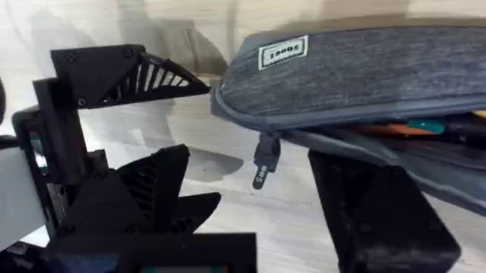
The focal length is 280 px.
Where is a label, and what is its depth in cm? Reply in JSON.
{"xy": [276, 53], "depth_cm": 19.7}
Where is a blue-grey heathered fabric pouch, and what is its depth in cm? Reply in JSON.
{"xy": [324, 80], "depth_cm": 16.4}
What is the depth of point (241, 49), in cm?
22.7
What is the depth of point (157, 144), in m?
0.330
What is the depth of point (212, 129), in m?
0.298
